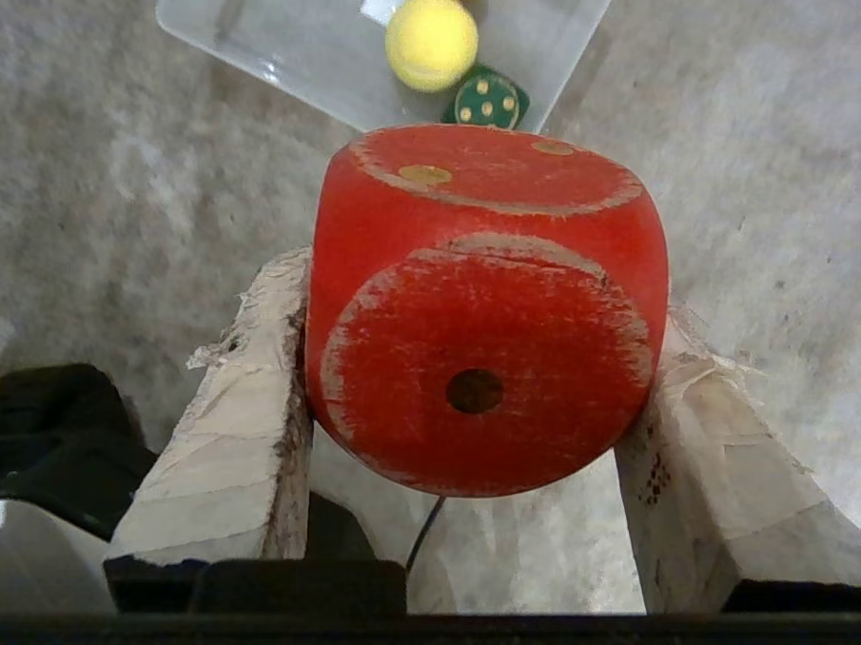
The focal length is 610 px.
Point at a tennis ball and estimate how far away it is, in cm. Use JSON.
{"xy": [429, 32], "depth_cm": 41.6}
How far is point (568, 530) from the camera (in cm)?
56.7
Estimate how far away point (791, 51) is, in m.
0.46
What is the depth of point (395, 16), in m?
0.43
